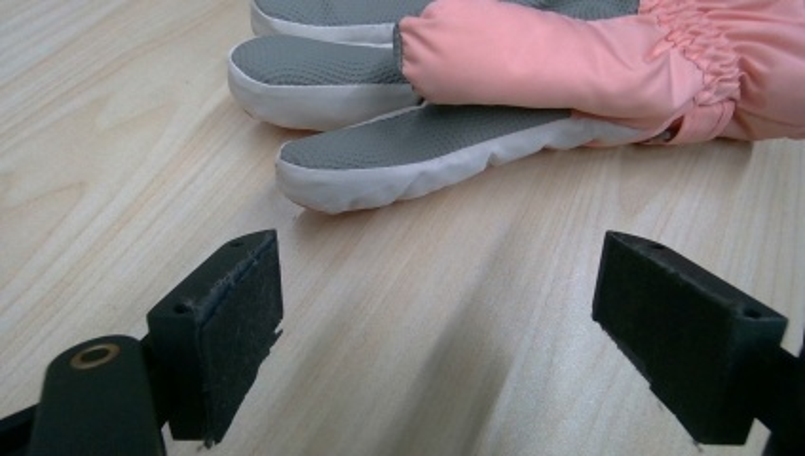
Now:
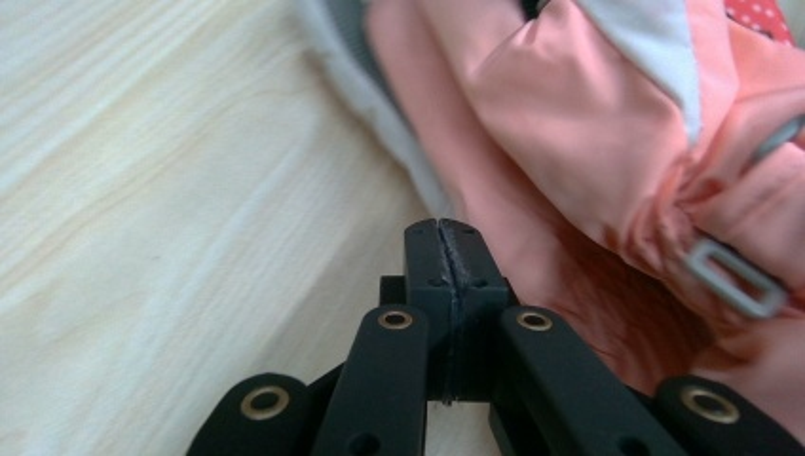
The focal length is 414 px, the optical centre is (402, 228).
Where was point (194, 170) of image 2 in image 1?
[221, 27]
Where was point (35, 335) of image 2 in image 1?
[99, 124]
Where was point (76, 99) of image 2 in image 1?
out of view
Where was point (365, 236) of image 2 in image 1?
hidden
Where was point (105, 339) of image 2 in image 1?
[150, 130]
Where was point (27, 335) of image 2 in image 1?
[94, 124]
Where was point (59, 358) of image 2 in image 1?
[117, 139]
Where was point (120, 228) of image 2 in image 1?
[163, 62]
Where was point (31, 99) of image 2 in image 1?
out of view
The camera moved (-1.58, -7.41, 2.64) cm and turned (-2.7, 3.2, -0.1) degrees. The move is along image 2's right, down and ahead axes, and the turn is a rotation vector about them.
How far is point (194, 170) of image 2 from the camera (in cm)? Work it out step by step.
In image 1: (221, 27)
Lens distortion: small
Without the rotation = (221, 27) rotated by (2.7, -3.2, 0.1) degrees = (188, -4)
Disparity in y = -4 - 170 = -174 px
Pixels from centre = -4 - 228 = -232 px
Depth = (focal length · move down - pixels from centre · move ahead) / disparity = (414 · (-7.41) - (-232) · 2.64) / (-174) = (-3067.74 - (-612.48)) / (-174) = -2455.26 / (-174) = 14.1 cm
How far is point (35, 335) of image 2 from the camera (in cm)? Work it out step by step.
In image 1: (99, 124)
Lens distortion: small
Without the rotation = (99, 124) rotated by (2.7, -3.2, 0.1) degrees = (58, 97)
Disparity in y = 97 - 335 = -238 px
Pixels from centre = 97 - 228 = -131 px
Depth = (focal length · move down - pixels from centre · move ahead) / disparity = (414 · (-7.41) - (-131) · 2.64) / (-238) = (-3067.74 - (-345.84)) / (-238) = -2721.9 / (-238) = 11.4 cm
